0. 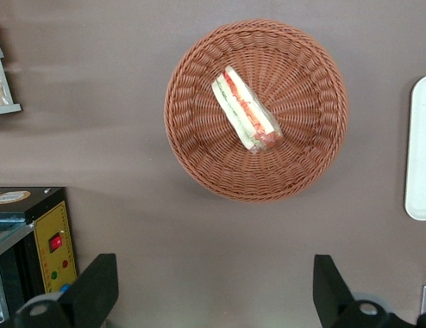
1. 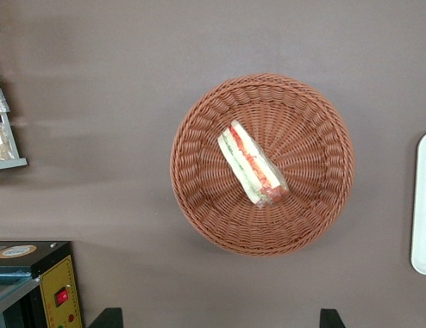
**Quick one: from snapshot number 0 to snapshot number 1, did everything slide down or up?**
Down

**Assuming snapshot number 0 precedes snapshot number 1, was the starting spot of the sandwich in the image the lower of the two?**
No

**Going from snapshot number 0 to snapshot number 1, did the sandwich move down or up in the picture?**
Down

